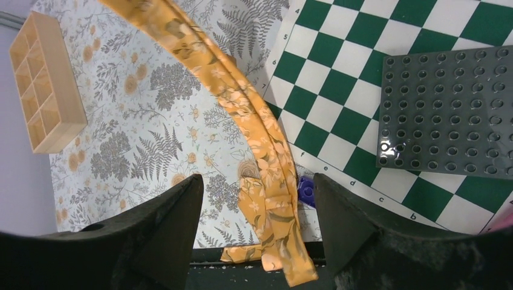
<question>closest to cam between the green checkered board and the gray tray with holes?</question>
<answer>gray tray with holes</answer>
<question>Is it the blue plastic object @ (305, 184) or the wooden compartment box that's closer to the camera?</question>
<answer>blue plastic object</answer>
